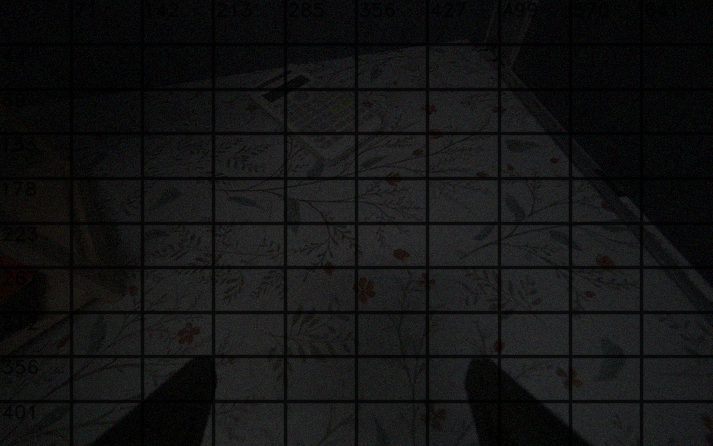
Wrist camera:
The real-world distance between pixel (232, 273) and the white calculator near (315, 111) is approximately 18.1 centimetres.
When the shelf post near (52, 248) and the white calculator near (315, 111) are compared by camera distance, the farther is the white calculator.
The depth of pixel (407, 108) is 31.4 centimetres.
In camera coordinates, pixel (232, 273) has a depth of 20.9 centimetres.
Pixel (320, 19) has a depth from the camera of 36.8 centimetres.
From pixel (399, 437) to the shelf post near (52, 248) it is 23.1 centimetres.
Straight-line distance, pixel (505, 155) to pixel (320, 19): 29.6 centimetres.
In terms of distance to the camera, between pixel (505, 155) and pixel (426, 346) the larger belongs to pixel (505, 155).
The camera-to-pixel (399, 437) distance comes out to 15.4 centimetres.
